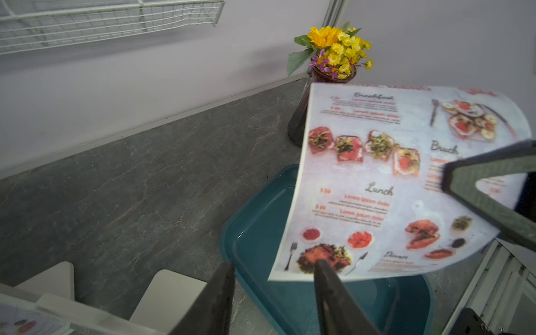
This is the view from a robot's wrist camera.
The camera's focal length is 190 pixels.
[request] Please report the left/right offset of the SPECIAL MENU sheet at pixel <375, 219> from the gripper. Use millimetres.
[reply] 70 to the right
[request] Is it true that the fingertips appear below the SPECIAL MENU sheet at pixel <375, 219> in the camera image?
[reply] yes
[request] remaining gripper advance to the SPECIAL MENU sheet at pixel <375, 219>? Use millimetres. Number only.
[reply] 35
